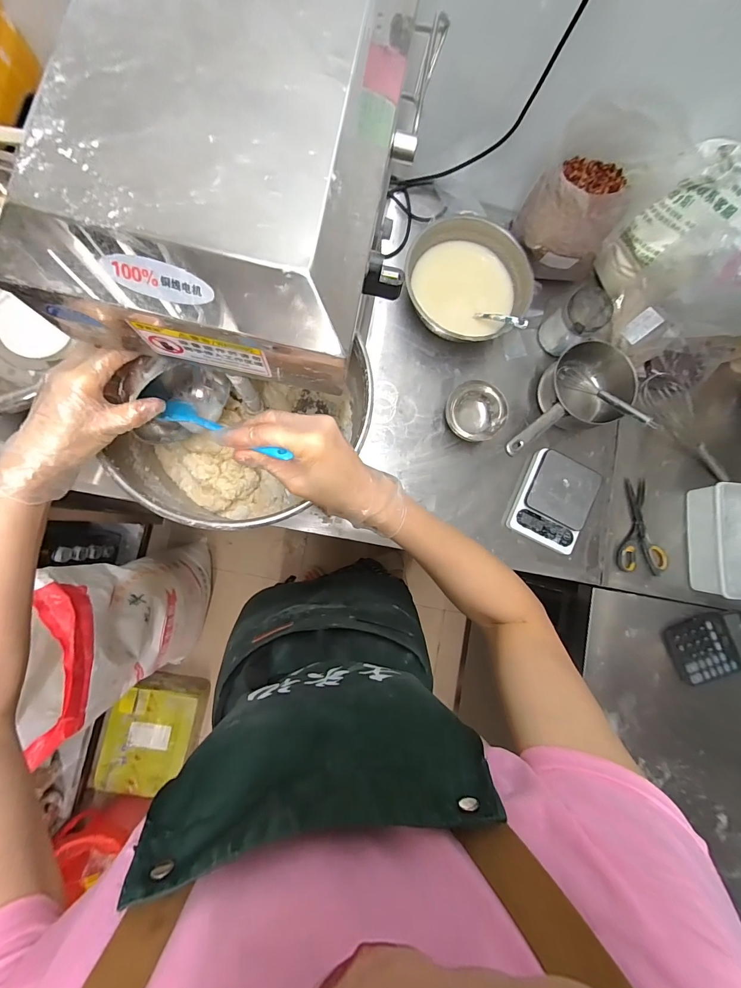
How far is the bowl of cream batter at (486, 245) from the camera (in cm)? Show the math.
Edges: (405, 281), (534, 281)
Actual size across the view ≈ 24.5 cm
Size in the image = 534 − 405 = 129 px
Focal length ≈ 370 px
Distance = focal length × actual size / size in the image = 370 × 24.5 / 129 = 70.3 cm
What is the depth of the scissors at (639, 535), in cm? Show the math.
Edges: (641, 479), (629, 573)
Actual size across the view ≈ 19.2 cm
Size in the image = √((641 − 629)² + (573 − 479)²) = 95 px
Distance = focal length × actual size / size in the image = 370 × 19.2 / 95 = 74.8 cm
